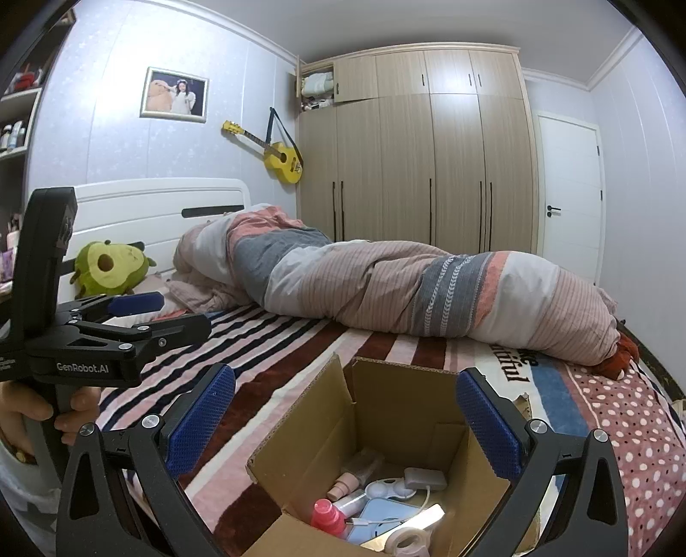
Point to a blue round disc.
Not in view.

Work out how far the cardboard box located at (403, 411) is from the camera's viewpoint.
Around 9.9 in.

